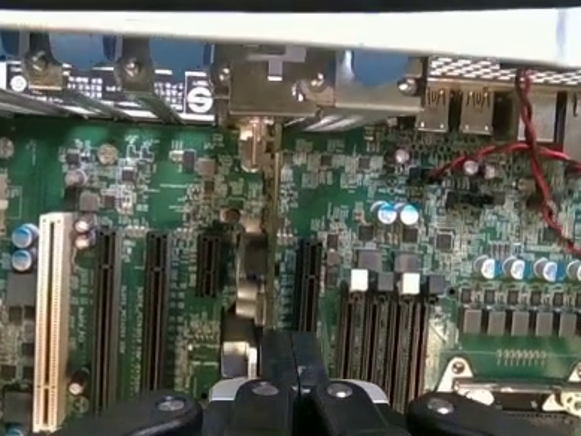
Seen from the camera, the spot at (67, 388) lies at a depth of 0.236 m.
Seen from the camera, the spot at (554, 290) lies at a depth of 0.261 m.
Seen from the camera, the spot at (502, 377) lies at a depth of 0.261 m.
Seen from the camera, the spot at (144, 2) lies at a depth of 0.077 m.
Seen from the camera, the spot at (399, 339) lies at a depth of 0.251 m.
